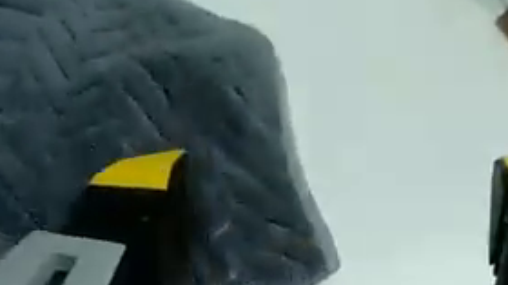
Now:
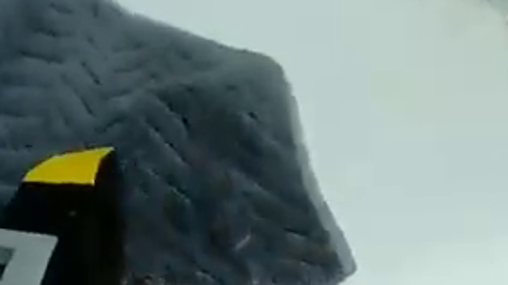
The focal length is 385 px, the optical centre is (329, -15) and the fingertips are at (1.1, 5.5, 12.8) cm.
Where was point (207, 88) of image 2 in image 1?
[193, 57]
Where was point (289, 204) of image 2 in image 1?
[272, 192]
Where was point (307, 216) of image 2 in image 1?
[291, 207]
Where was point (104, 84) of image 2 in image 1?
[81, 43]
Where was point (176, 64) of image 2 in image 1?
[162, 29]
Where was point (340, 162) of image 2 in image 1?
[324, 149]
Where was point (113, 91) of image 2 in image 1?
[91, 52]
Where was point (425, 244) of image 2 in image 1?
[408, 242]
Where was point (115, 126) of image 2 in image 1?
[91, 89]
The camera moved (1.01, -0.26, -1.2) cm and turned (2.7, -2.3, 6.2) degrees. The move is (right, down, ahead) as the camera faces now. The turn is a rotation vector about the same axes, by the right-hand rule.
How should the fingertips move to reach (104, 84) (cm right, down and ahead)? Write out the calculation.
Match in image 1: (81, 43)
Lens distortion: too large to triangulate
Depth ~ 15.2 cm
Right of the camera ~ -10.4 cm
Down from the camera ~ 4.6 cm
From the fingertips = (right, down, depth) - fingertips = (-10.4, 4.6, 15.2) - (1.1, 5.5, 12.8) = (-11.5, -0.9, 2.4) cm
Between the fingers? no
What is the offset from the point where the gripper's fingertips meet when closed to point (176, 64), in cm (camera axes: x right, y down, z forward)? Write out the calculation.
Match in image 1: (162, 29)
Lens distortion: too large to triangulate
Depth ~ 18.7 cm
Right of the camera ~ -8.0 cm
Down from the camera ~ 4.1 cm
From the fingertips = (right, down, depth) - fingertips = (-8.0, 4.1, 18.7) - (1.1, 5.5, 12.8) = (-9.1, -1.4, 5.9) cm
Between the fingers? no
